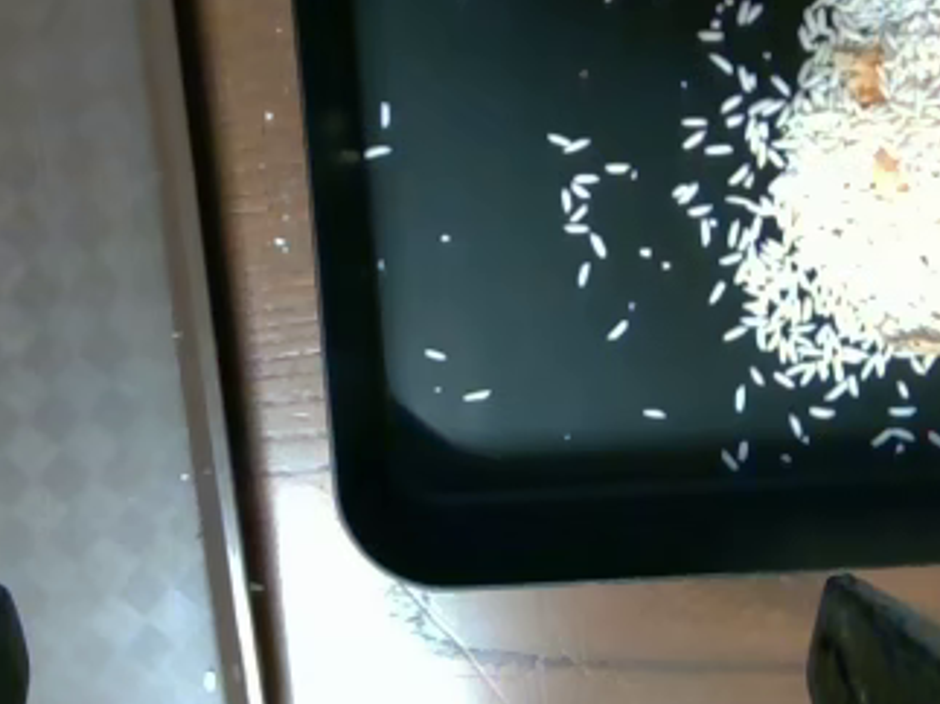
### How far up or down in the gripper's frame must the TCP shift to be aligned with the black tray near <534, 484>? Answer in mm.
79 down

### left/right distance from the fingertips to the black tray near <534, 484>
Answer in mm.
36 right

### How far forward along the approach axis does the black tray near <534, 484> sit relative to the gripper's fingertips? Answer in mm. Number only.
147

